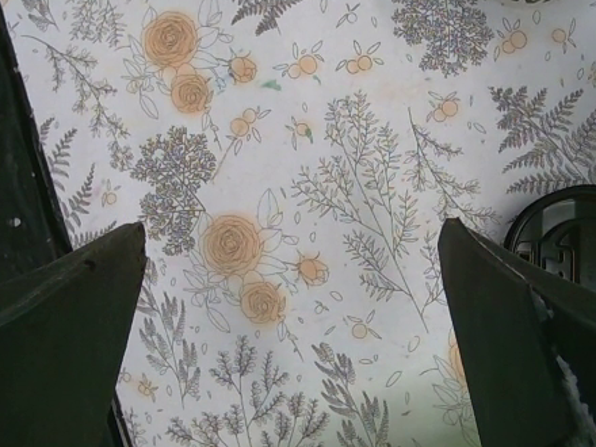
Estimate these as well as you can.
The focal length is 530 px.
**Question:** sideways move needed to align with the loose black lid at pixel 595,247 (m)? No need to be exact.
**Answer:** right by 0.17 m

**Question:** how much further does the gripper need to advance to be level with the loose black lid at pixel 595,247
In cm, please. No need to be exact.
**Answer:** 8 cm

